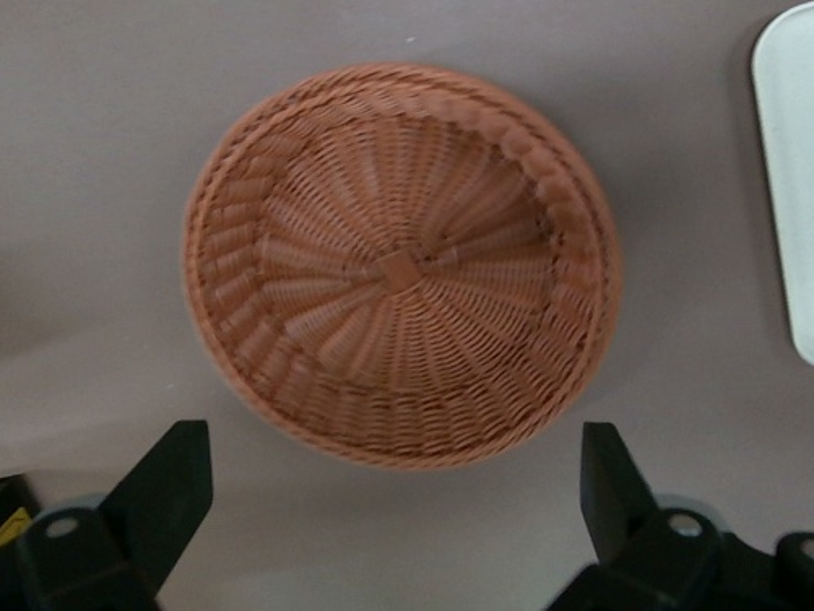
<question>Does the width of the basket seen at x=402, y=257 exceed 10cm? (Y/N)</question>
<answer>Y.</answer>
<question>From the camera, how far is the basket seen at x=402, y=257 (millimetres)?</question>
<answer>Roughly 454mm from the viewpoint.</answer>
